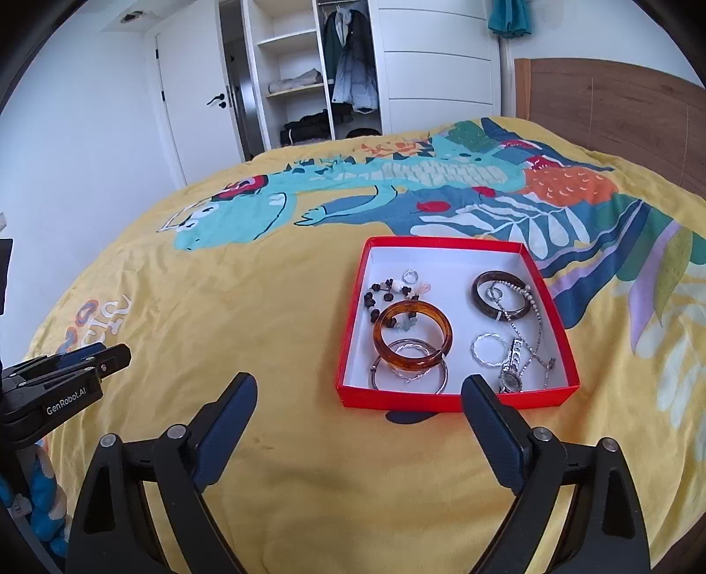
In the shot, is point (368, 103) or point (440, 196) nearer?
point (440, 196)

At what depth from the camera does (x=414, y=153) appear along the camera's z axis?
76.8 centimetres

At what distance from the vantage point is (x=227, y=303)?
339 millimetres

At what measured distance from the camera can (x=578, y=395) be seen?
17.9cm

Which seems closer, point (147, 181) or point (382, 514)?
point (382, 514)

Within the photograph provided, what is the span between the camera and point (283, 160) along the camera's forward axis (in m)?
0.983

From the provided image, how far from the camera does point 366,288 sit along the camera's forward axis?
0.317 metres

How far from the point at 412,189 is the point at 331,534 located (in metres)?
0.584

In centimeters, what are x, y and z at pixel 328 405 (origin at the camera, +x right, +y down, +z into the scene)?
(-2.6, 8.9, 22.0)

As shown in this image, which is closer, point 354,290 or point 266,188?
point 354,290

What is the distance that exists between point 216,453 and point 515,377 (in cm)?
23.5

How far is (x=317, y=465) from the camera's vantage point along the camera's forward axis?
17.9cm

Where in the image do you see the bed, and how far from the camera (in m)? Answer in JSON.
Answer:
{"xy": [264, 286], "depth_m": 0.355}

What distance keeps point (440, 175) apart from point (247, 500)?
26.88 inches

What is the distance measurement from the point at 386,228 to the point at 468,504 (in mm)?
372

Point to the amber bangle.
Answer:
(412, 335)

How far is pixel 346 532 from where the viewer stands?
136mm

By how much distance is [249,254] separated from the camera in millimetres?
420

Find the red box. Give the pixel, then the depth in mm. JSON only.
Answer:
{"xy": [441, 398], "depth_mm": 184}

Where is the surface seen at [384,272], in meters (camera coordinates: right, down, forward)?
(0.033, -0.037, 0.342)

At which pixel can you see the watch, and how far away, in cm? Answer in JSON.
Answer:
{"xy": [512, 366], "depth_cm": 22.3}
